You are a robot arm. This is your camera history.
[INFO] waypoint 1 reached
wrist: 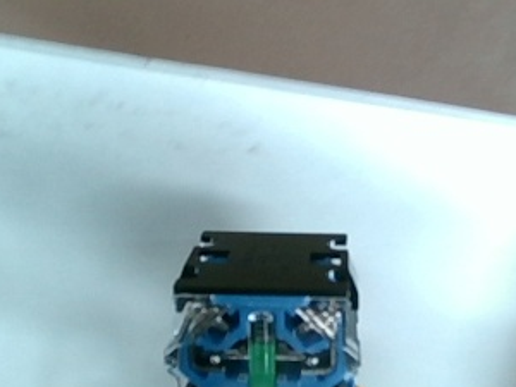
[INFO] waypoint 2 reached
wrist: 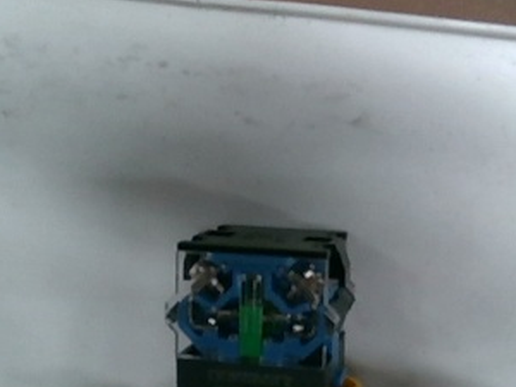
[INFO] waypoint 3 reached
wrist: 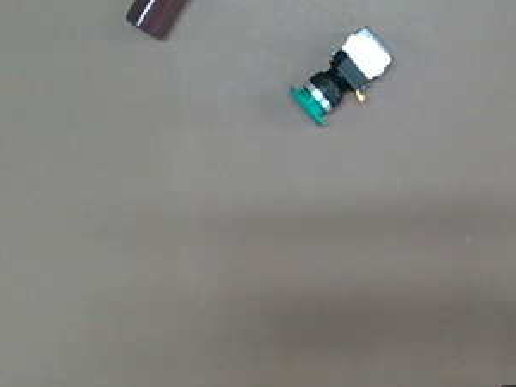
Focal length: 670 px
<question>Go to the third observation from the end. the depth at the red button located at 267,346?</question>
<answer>~5 in</answer>
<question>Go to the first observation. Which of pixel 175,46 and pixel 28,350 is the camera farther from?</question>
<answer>pixel 175,46</answer>
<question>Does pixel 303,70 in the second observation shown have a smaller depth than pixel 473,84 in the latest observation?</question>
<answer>yes</answer>
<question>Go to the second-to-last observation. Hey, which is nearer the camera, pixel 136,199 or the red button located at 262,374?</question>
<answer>the red button located at 262,374</answer>
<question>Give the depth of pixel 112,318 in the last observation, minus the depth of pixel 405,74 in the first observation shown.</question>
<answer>9 in</answer>
